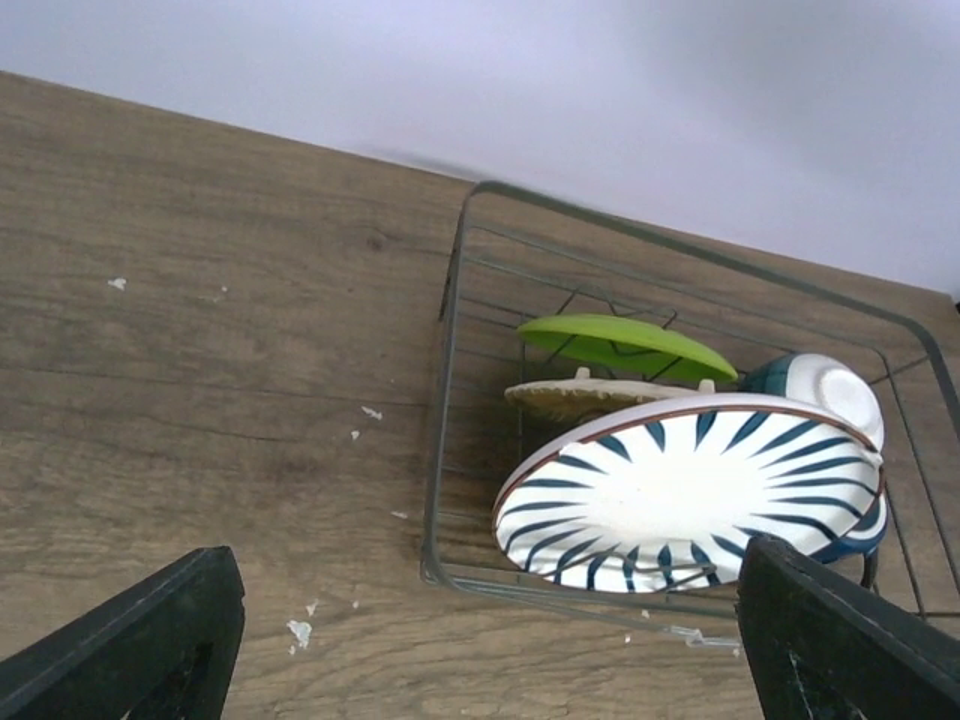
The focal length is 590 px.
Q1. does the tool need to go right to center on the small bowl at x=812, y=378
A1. Yep.

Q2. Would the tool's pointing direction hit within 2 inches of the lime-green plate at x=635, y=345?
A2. Nope.

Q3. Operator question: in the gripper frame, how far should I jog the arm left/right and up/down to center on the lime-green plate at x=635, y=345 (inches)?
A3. Right by 3.7 inches; down by 2.9 inches.

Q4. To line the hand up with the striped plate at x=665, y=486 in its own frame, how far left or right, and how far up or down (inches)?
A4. Right by 3.6 inches; down by 4.5 inches.

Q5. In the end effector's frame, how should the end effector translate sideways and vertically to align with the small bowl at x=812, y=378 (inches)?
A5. Right by 9.9 inches; down by 5.1 inches.

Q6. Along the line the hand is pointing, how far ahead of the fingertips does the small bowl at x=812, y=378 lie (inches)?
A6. ~13.2 inches.

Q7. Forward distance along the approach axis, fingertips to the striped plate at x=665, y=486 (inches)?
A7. ~7.0 inches.

